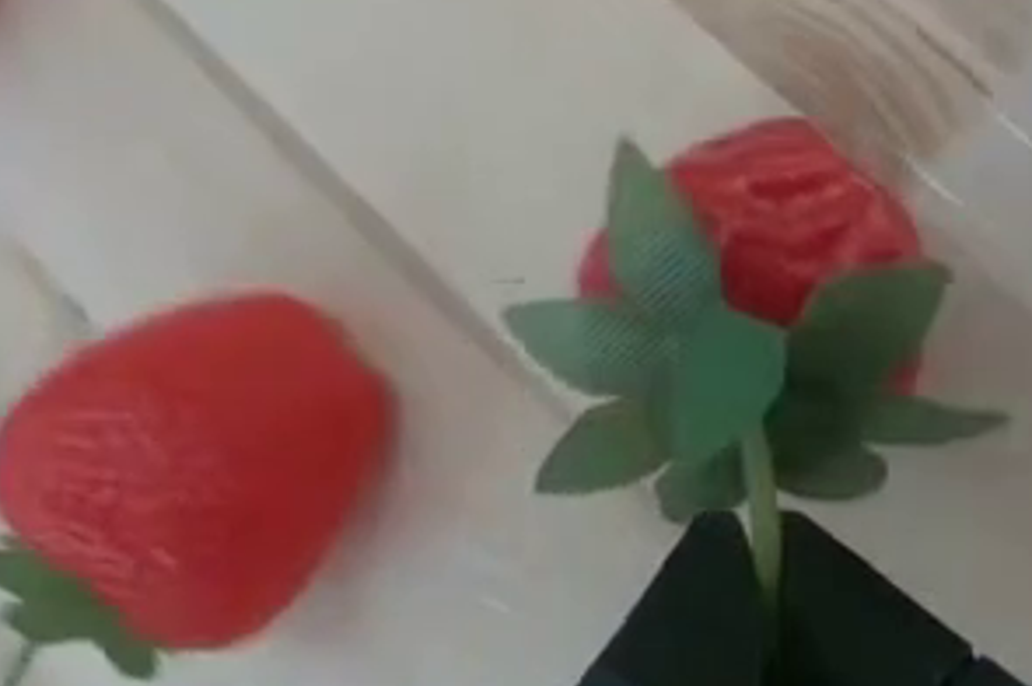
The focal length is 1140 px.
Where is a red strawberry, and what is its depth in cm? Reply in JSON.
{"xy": [190, 456], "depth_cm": 12.4}
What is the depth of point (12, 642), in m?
0.175
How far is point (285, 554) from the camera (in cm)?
13.1
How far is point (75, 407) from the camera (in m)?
0.127
